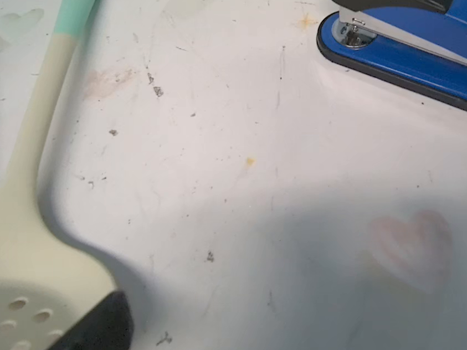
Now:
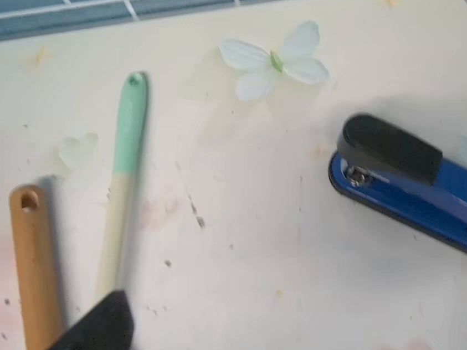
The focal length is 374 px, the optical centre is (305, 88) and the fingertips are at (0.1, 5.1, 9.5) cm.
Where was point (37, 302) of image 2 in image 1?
out of view
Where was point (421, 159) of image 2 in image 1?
out of view
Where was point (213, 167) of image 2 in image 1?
[177, 38]
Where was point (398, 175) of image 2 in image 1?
[399, 6]
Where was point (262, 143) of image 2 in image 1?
[239, 15]
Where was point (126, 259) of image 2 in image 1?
[59, 125]
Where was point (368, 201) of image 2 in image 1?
[366, 65]
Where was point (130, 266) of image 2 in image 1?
[65, 134]
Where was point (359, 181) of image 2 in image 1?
[355, 44]
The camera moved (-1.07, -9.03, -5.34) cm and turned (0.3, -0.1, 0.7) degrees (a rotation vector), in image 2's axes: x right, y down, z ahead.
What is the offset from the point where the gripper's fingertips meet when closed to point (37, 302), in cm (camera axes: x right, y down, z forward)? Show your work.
In image 1: out of view, so can't triangulate
Depth by eye ≈ 23.9 cm
Right of the camera ≈ -17.2 cm
Down from the camera ≈ 12.8 cm
Offset = (right, down, depth) - fingertips = (-17.2, 12.8, 23.9) - (0.1, 5.1, 9.5) = (-17.3, 7.7, 14.4) cm
Would the fingertips close on that exact spot? no
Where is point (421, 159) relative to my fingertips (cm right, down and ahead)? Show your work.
In image 1: out of view, so can't triangulate
Depth by eye ≈ 24.3 cm
Right of the camera ≈ 7.5 cm
Down from the camera ≈ 4.3 cm
Offset = (right, down, depth) - fingertips = (7.5, 4.3, 24.3) - (0.1, 5.1, 9.5) = (7.4, -0.8, 14.8) cm
Would the fingertips close on that exact spot? no
